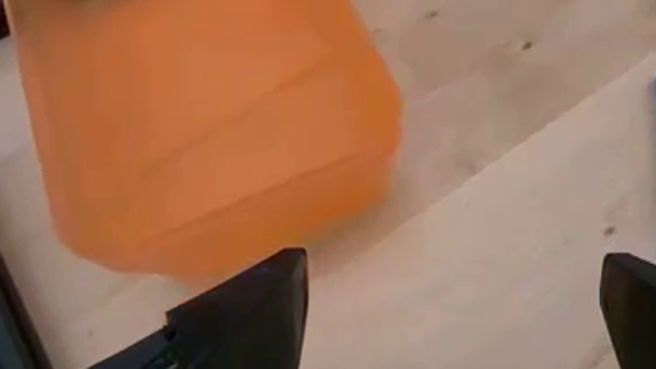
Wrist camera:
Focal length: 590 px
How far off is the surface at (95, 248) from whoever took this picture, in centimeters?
22.9 centimeters

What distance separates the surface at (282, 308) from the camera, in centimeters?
9.1 centimeters

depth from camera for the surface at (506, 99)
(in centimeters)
27.6 centimeters

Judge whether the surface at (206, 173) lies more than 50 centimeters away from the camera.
no

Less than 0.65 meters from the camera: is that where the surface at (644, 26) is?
yes

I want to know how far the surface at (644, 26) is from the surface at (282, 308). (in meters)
0.270 meters

